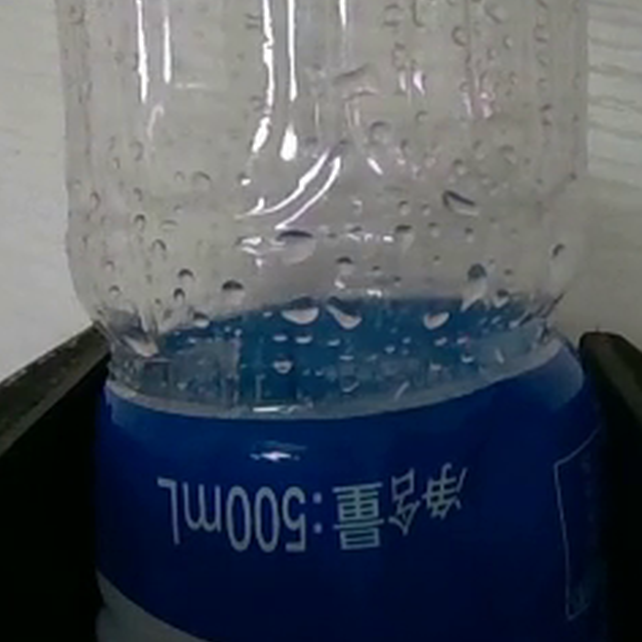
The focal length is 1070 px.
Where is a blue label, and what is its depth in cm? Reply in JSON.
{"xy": [325, 607], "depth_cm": 9.7}
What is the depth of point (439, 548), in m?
0.10
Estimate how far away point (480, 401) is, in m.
0.10
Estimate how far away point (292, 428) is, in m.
0.10
